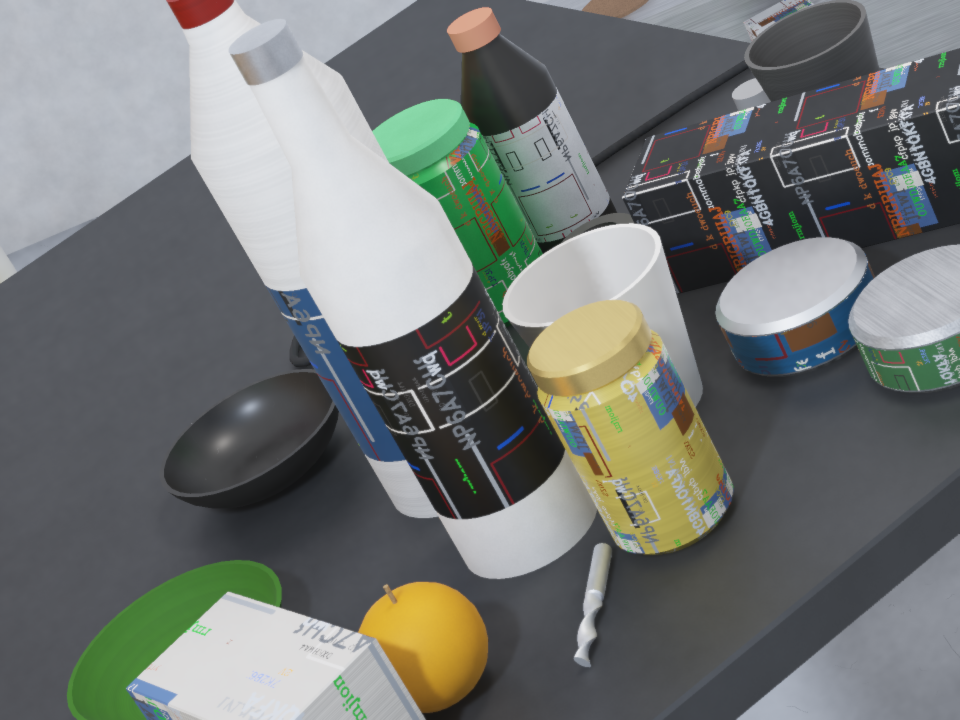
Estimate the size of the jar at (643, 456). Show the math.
Actual span ≈ 12.6 cm
Endpoints: (571, 311), (688, 545)
Apparent span = √((688 - 571)² + (545 - 311)²) = 262 px
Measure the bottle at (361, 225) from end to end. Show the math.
Actual span ≈ 30.5 cm
Endpoints: (250, 30), (553, 560)
Apparent span = √((553 - 250)² + (560 - 30)²) = 610 px
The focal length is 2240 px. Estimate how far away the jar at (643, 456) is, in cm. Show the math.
Depth = focal length × actual span / apparent span = 2240 × 12.6 / 262 = 107.7 cm
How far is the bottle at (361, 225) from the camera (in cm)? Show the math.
Depth = focal length × actual span / apparent span = 2240 × 30.5 / 610 = 112.0 cm
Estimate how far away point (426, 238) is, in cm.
105.3
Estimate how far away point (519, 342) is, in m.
1.337
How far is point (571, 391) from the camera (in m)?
1.041
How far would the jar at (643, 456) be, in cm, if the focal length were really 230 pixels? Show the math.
Depth = focal length × actual span / apparent span = 230 × 12.6 / 262 = 11.1 cm
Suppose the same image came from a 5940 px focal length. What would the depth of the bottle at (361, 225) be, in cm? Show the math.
Depth = focal length × actual span / apparent span = 5940 × 30.5 / 610 = 297.0 cm
